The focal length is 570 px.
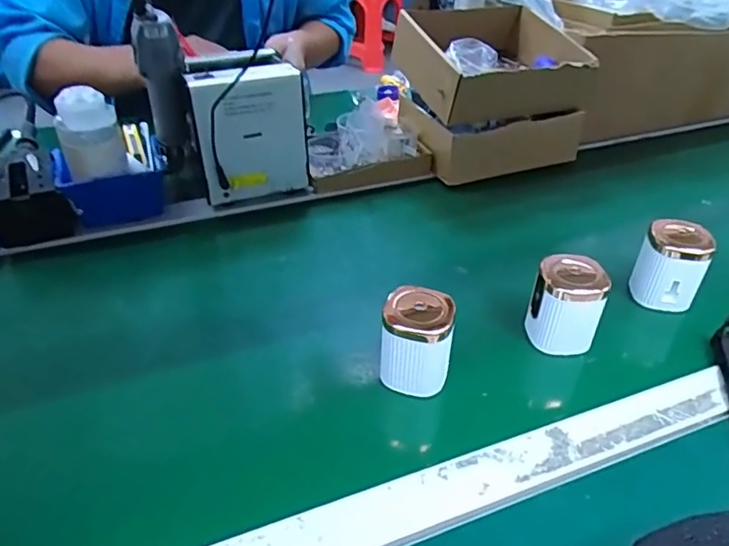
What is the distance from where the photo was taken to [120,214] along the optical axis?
674 millimetres

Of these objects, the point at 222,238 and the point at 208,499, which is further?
the point at 208,499

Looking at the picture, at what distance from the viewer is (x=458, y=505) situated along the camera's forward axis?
0.39 m

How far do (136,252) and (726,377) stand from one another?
2.056ft

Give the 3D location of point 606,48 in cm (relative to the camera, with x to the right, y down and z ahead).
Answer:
(31.9, -29.6, 74.6)

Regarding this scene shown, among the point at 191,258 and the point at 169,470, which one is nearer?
the point at 191,258

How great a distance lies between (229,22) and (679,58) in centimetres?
83.9

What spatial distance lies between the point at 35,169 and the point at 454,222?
19.16 inches

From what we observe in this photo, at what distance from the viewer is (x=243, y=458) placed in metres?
0.91

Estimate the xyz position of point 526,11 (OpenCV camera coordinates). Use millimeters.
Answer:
(233, -378, 817)

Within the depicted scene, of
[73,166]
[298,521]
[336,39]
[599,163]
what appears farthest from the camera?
[336,39]

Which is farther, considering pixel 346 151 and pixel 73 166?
pixel 346 151

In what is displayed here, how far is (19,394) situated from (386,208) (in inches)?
18.59

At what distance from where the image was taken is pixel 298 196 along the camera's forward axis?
71.3 centimetres

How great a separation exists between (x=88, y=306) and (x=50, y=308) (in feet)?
0.14

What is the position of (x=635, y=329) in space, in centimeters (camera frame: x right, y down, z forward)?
(28.4, 6.0, 59.6)

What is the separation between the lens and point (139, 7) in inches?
23.36

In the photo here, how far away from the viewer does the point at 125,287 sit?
2.322 feet

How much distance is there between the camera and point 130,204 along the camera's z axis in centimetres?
67.3

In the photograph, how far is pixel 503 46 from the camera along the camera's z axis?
885mm

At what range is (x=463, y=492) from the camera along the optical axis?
39.4 cm

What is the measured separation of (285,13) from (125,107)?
37.4cm

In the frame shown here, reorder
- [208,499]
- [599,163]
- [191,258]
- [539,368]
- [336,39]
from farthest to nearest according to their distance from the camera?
[336,39] > [208,499] > [599,163] > [191,258] > [539,368]
